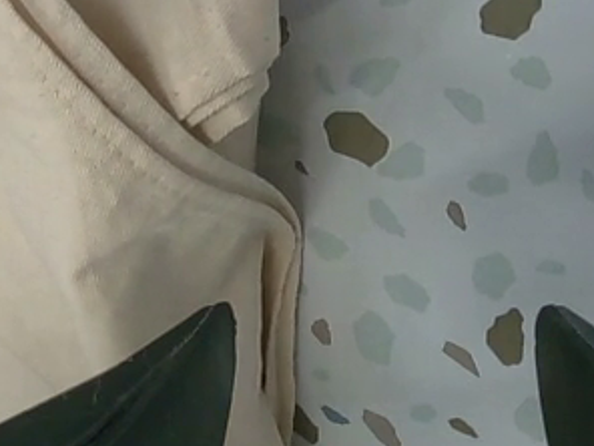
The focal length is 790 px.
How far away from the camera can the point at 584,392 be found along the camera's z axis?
0.108 metres

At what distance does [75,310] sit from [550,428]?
136 mm

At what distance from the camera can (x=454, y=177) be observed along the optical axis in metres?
0.204

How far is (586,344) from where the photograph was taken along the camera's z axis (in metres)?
0.114

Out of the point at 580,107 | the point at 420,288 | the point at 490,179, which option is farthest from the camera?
the point at 420,288

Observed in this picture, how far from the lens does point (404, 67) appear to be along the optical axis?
19.9cm

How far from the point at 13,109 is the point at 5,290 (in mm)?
78

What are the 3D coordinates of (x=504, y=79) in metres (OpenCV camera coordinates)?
(0.049, -0.034, 0.182)

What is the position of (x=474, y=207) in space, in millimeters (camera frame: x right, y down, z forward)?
(47, -4, 204)

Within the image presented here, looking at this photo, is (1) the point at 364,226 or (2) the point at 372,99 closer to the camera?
(2) the point at 372,99

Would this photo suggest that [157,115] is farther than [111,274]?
No

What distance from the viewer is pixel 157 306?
218mm

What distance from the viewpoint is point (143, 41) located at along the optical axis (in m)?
0.177

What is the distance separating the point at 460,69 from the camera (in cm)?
18.8

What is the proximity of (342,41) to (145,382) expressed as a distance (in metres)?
0.127

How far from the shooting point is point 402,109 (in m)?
0.205

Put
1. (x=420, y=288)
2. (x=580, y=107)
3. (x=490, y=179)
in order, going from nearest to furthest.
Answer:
(x=580, y=107)
(x=490, y=179)
(x=420, y=288)

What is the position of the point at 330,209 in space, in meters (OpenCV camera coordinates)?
(0.010, -0.004, 0.239)

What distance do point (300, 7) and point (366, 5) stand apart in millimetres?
22

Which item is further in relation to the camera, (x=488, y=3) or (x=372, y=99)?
(x=372, y=99)

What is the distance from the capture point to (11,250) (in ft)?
0.754

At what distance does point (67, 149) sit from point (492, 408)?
0.463 feet

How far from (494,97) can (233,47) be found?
6.2 centimetres
